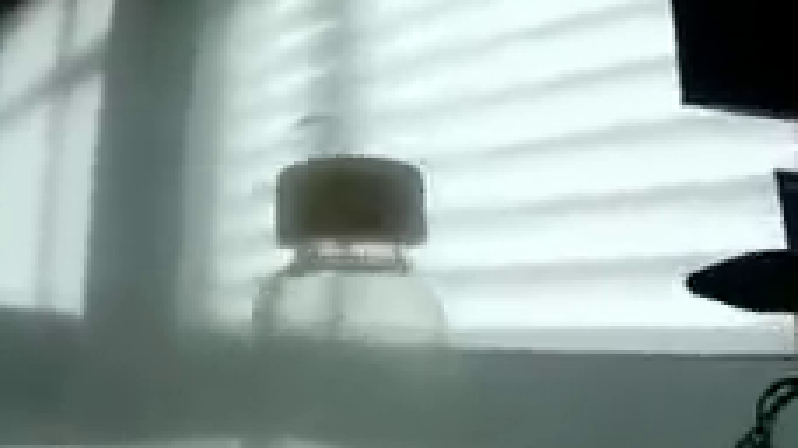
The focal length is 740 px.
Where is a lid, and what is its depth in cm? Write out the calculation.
Pixel: (365, 201)
Endpoints: (278, 201), (425, 201)
Size in the image = 425 − 278 = 147 px
Real size ≈ 4.6 cm
Depth = focal length × real size / size in the image = 740 × 4.6 / 147 = 23.2 cm
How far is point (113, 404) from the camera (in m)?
2.371
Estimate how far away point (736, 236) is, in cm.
121.2
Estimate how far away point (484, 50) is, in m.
1.600
